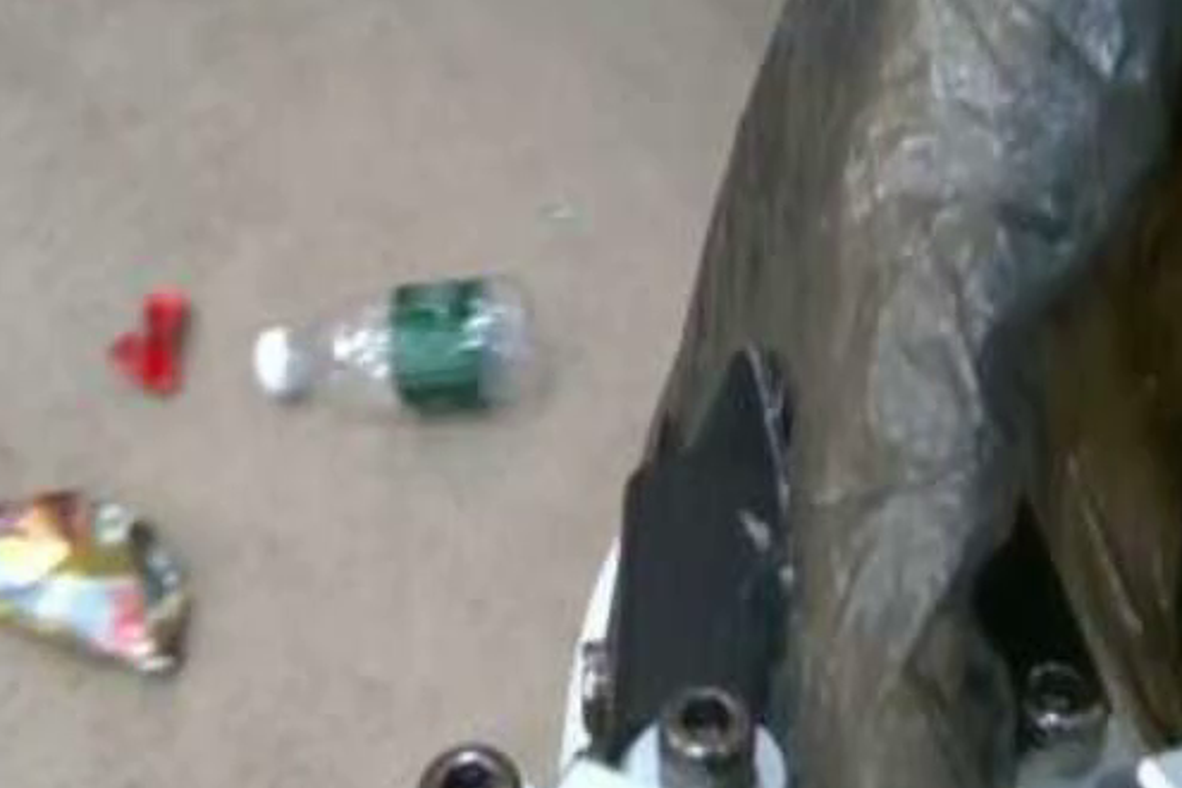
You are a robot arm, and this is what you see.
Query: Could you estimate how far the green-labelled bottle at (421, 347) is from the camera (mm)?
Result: 683
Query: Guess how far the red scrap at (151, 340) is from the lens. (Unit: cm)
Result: 76.0
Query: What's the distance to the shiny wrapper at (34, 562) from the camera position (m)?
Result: 0.654
